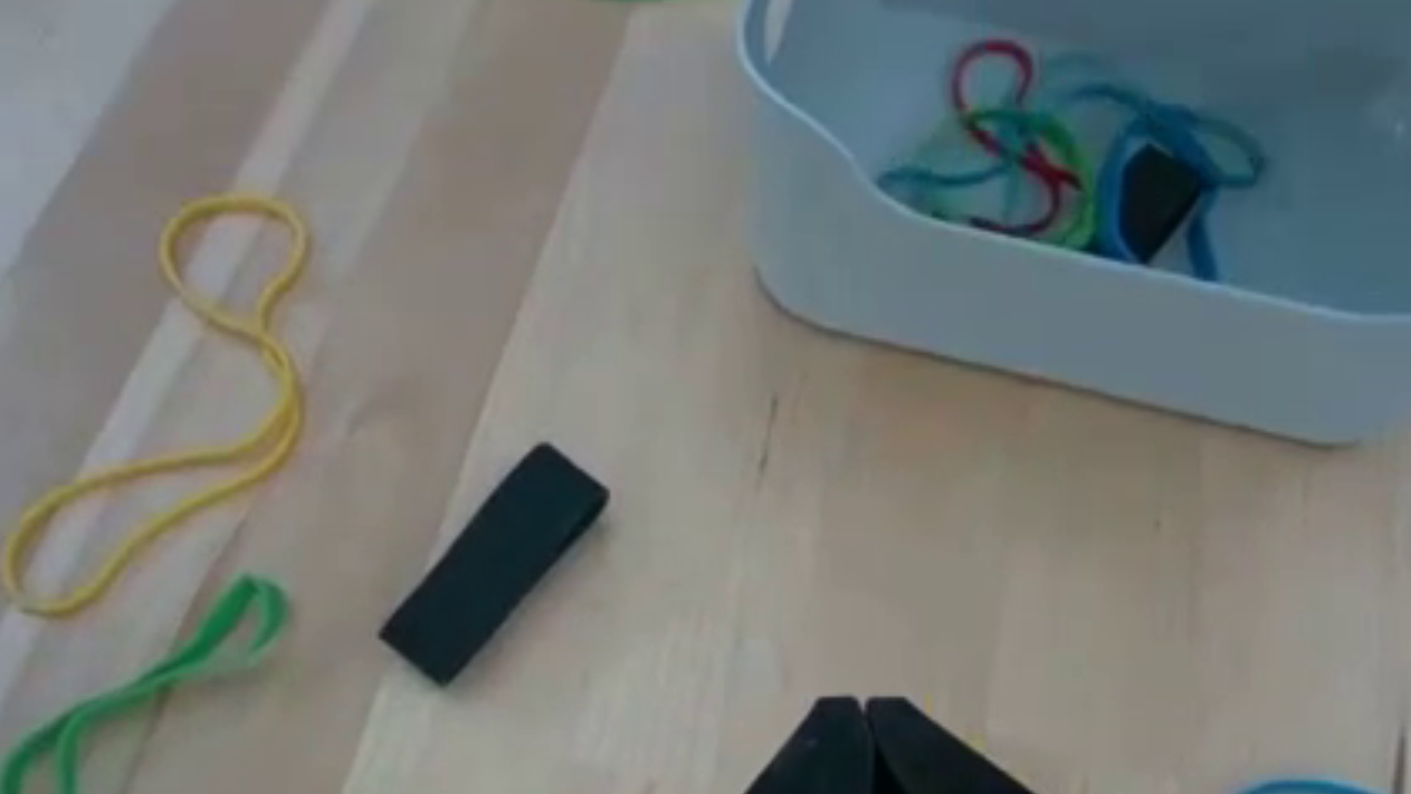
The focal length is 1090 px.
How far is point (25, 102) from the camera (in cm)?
31.5
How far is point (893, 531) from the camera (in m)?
0.271
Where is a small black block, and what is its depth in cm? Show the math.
Pixel: (494, 561)
Edge pixels: (408, 659), (579, 466)
Size in pixels = √((579 − 408)² + (659 − 466)²) = 258 px
Real size ≈ 6.0 cm
Distance = focal length × real size ÷ size in pixels = 1090 × 6.0 ÷ 258 = 25.3 cm
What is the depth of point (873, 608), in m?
0.262
